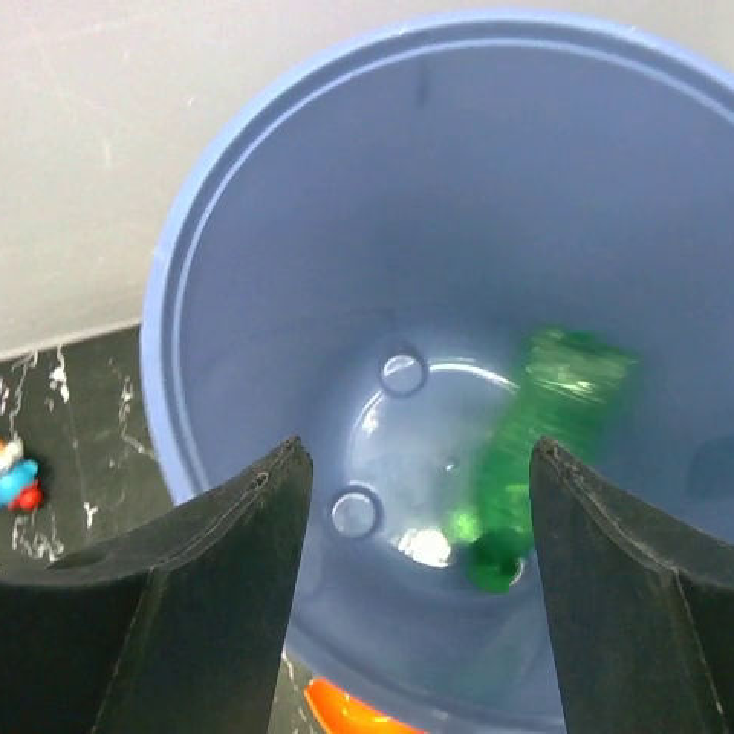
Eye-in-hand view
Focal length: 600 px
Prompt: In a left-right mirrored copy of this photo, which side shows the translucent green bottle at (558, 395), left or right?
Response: left

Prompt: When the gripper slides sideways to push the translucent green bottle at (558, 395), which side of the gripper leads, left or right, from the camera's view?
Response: right

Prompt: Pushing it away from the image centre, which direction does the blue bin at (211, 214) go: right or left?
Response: left

